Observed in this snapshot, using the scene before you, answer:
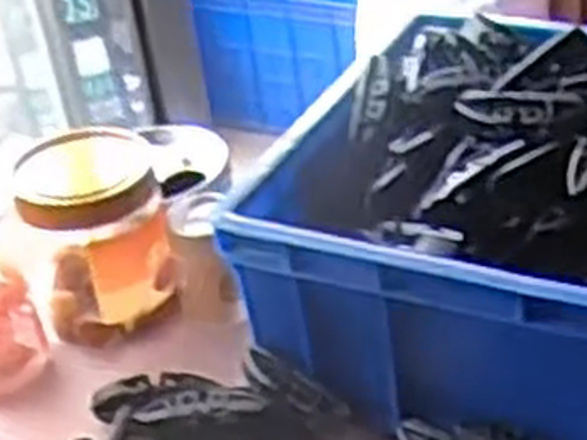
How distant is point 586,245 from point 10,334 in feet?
1.112

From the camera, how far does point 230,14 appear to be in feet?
8.250

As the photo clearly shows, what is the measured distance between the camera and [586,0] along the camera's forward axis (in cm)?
213.2

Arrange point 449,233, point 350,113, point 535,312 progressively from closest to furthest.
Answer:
point 535,312, point 449,233, point 350,113

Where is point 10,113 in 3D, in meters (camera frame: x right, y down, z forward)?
(-0.339, -0.127, 1.531)

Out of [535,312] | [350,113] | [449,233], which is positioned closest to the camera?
[535,312]

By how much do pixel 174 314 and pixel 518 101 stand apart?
0.252 meters

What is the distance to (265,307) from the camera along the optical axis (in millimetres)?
656

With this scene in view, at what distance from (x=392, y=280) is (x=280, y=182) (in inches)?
4.18

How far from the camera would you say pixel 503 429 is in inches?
24.49

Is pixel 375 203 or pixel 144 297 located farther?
pixel 144 297

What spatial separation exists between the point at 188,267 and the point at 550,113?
23.3cm

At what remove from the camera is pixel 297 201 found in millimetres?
687

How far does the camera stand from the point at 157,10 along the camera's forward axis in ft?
3.735

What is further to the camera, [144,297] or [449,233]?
[144,297]

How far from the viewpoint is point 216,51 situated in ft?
8.341

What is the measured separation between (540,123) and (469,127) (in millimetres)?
42

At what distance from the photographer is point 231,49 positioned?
2.539 m

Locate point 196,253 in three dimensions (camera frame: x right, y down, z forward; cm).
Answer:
(-5.8, 2.0, 74.6)

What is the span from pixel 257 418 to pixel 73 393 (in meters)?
0.148

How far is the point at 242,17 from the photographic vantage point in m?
2.516

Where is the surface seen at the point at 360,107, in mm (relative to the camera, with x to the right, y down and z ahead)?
(39, -65, 727)
